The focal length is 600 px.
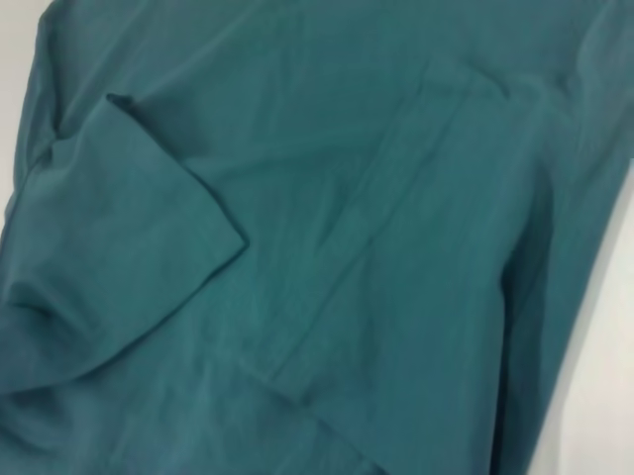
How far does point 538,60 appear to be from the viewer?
29.6 centimetres

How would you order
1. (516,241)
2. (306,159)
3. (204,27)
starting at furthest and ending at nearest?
(204,27) → (306,159) → (516,241)

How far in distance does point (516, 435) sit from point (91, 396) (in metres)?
0.227

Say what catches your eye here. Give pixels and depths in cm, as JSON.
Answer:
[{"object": "shirt", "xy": [327, 248], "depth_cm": 30.6}]

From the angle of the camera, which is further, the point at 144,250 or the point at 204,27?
the point at 204,27

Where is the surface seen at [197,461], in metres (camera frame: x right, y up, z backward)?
(-0.060, -0.106, -0.288)

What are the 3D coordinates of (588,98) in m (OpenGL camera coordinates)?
(0.120, 0.064, -0.274)

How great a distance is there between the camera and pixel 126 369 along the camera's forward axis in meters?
0.333

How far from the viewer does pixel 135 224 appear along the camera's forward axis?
37.4 cm

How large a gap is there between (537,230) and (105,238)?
258mm

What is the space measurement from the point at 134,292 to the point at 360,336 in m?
0.149

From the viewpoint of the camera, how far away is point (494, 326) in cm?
25.1

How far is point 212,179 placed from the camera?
363mm

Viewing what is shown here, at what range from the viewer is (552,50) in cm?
29.4

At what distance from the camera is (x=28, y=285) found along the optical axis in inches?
14.83

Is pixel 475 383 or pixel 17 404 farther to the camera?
pixel 17 404

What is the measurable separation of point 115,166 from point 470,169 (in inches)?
8.90

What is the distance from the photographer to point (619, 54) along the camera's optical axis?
27.6cm
